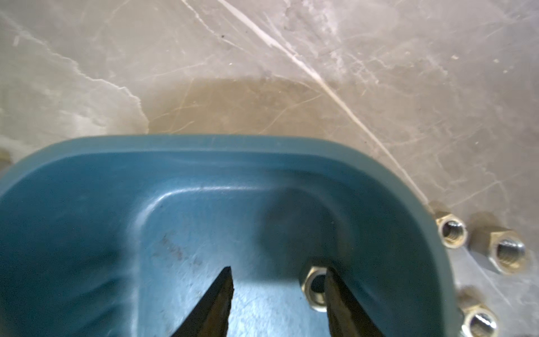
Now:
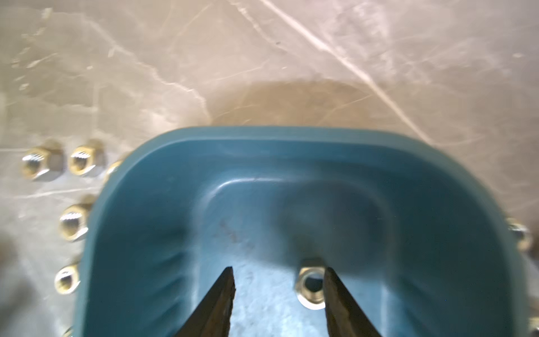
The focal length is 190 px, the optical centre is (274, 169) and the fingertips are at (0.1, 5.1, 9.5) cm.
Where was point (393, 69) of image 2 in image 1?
[342, 68]
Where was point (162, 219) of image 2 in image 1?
[81, 244]
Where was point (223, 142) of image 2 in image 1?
[149, 154]
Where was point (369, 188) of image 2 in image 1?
[321, 193]
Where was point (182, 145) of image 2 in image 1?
[86, 159]
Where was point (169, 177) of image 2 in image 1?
[80, 195]
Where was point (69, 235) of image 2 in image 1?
out of view
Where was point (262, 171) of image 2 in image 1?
[208, 179]
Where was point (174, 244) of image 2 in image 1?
[103, 270]
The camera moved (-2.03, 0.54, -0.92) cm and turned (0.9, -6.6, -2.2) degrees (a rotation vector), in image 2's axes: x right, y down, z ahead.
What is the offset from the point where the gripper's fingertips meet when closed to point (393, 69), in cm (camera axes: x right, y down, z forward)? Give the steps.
In image 1: (342, 68)
Lens distortion: small
With the camera's turn undone = (342, 68) rotated by (-0.9, 6.6, 2.2) degrees = (371, 70)
Disparity in x = 371 - 393 = -22 px
Pixels from centre = 371 - 274 = 97 px
Depth = (focal length × move right - pixels from centre × move ahead) / disparity = (190 × (-2.03) - 97 × (-0.92)) / (-22) = (-385.7 - (-89.24)) / (-22) = -296.46 / (-22) = 13.5 cm
Right of the camera ≈ 8.4 cm
Down from the camera ≈ -6.6 cm
Offset = (right, down, depth) - fingertips = (8.4, -6.6, 13.5) - (0.1, 5.1, 9.5) = (8.3, -11.7, 4.0) cm
Between the fingers? no
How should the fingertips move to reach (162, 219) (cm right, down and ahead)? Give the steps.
In image 1: (81, 244)
Lens distortion: small
With the camera's turn undone = (81, 244) rotated by (-0.9, 6.6, 2.2) degrees = (118, 233)
Disparity in x = 118 - 162 = -44 px
Pixels from centre = 118 - 274 = -156 px
Depth = (focal length × move right - pixels from centre × move ahead) / disparity = (190 × (-2.03) - (-156) × (-0.92)) / (-44) = (-385.7 - 143.52) / (-44) = -529.22 / (-44) = 12.0 cm
Right of the camera ≈ -7.2 cm
Down from the camera ≈ 3.0 cm
Offset = (right, down, depth) - fingertips = (-7.2, 3.0, 12.0) - (0.1, 5.1, 9.5) = (-7.3, -2.1, 2.5) cm
Between the fingers? no
